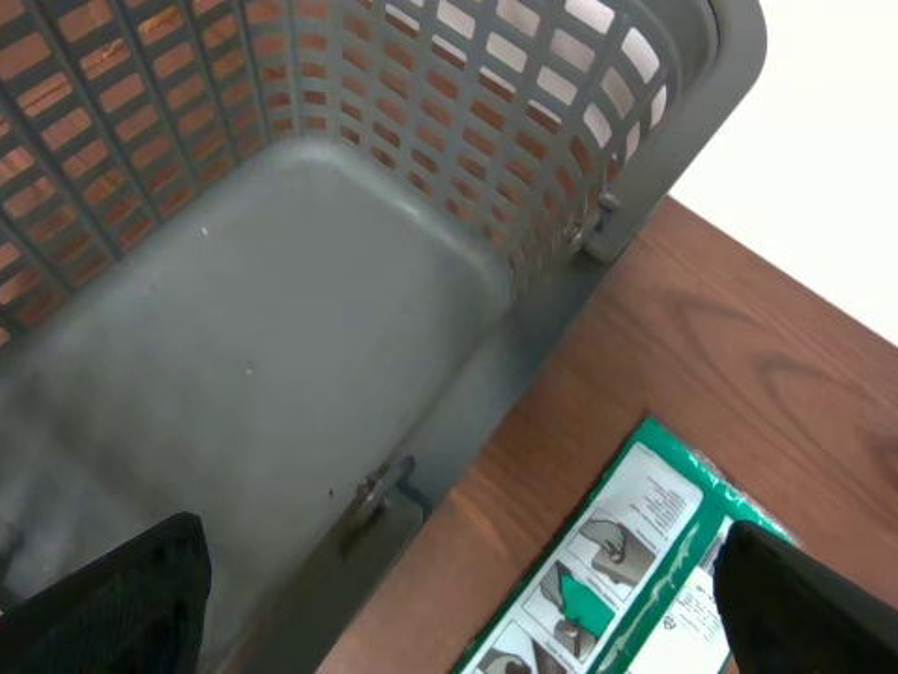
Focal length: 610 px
### Please identify which of the grey basket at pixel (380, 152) and the green pack is closest to the gripper fingertips.
That would be the green pack.

